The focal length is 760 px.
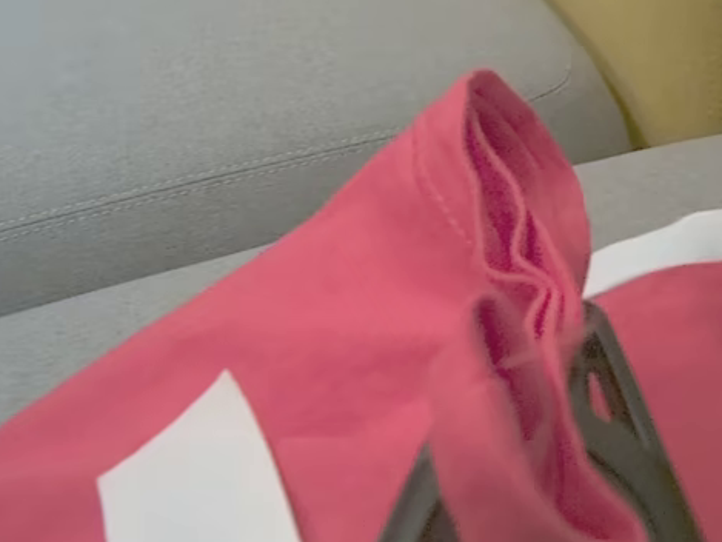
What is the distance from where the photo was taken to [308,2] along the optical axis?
1.989 ft

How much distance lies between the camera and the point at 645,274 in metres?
0.182

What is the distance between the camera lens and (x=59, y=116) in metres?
0.540

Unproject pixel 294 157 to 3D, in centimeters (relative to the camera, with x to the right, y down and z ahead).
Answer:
(-3.8, -6.9, 48.3)

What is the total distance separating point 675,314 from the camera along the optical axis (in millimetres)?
171

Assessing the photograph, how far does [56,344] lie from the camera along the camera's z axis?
322 mm

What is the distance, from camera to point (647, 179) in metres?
0.325

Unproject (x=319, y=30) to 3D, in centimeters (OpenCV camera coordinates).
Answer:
(-2.8, -17.2, 56.0)

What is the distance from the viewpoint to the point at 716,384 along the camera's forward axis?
0.516 feet

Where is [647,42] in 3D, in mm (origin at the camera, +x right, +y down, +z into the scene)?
(189, -154, 479)

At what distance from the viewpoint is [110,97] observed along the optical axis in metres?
0.545

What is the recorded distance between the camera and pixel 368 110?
48.7 centimetres

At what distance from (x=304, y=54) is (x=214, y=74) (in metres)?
0.060

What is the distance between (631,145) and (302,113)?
0.237 meters
